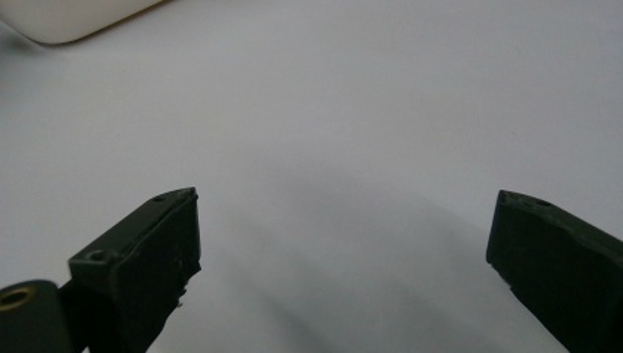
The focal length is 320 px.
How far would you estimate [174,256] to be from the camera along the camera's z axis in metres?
0.074

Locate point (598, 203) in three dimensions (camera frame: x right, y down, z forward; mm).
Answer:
(123, 12, 135)

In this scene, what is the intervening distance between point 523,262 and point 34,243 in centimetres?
19.5

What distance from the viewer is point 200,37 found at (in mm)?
262

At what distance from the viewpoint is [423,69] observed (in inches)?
8.14

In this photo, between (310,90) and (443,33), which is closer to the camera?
(310,90)

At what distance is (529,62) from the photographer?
0.201 m

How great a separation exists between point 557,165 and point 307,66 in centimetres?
15.5

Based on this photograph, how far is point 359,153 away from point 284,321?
0.291 ft

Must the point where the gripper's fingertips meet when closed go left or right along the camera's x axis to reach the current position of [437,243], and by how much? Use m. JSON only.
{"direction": "right", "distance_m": 0.043}

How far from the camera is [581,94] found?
0.586 feet

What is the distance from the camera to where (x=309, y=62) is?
0.734ft

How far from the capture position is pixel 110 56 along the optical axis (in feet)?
0.835

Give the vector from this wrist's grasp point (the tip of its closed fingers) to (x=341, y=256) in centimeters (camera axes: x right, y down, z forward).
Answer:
(0.4, 2.6, 1.9)

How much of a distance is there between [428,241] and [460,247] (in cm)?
1.3

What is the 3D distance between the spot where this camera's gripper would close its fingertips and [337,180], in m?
0.045

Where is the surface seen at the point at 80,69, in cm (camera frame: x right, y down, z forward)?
(-17.9, -8.2, 24.5)

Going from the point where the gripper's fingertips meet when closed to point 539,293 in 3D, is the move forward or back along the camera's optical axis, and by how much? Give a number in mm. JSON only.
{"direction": "back", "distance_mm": 39}

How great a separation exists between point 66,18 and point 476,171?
0.317 meters

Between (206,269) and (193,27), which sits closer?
(206,269)

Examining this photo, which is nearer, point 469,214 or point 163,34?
point 469,214

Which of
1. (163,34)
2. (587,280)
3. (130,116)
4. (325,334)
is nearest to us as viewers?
(587,280)

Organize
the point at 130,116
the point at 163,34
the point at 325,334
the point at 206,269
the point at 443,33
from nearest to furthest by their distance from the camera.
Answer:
the point at 325,334 → the point at 206,269 → the point at 130,116 → the point at 443,33 → the point at 163,34

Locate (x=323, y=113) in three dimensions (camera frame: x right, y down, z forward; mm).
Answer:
(8, -37, 188)

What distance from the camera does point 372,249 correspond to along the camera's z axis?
132mm

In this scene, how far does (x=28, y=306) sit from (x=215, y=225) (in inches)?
3.72

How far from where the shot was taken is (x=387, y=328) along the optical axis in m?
0.113
